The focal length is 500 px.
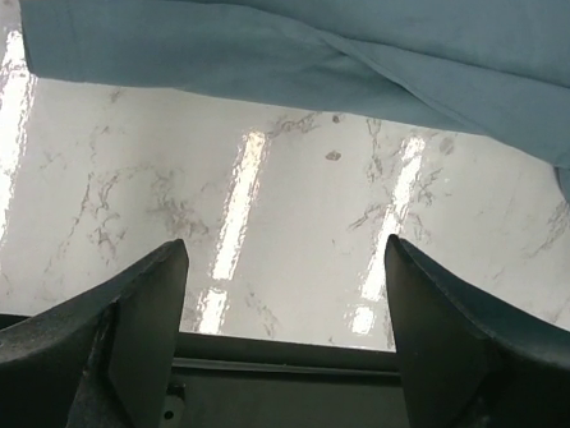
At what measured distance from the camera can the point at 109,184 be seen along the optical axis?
0.296 meters

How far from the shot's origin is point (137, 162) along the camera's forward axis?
11.76 inches

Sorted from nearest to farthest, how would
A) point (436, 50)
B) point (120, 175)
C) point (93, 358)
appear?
1. point (93, 358)
2. point (120, 175)
3. point (436, 50)

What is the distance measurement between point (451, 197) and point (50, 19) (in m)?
0.295

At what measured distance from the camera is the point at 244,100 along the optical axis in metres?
0.309

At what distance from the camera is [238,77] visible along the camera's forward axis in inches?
11.94

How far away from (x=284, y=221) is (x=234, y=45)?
120mm

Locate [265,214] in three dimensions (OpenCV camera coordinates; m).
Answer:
(-0.013, 0.000, 0.336)

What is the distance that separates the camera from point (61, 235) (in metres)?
0.295

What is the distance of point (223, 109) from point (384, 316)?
20.4 cm

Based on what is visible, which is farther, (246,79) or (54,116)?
(246,79)

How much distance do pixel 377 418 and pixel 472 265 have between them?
0.483 feet

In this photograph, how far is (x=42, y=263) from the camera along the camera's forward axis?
11.66 inches

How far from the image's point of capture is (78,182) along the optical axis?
0.290m

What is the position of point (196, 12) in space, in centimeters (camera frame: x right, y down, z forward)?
(-5.1, -11.7, 28.4)

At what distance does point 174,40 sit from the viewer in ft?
0.929

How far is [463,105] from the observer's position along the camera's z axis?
1.184 ft

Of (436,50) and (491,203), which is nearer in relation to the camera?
(436,50)

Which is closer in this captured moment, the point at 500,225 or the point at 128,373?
the point at 128,373

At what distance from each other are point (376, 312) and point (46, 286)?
233 millimetres

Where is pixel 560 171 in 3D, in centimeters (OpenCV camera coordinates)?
(23.2, -3.6, 41.5)

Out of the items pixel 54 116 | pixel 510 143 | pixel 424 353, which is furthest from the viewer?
pixel 510 143

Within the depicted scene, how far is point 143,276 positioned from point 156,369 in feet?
0.078
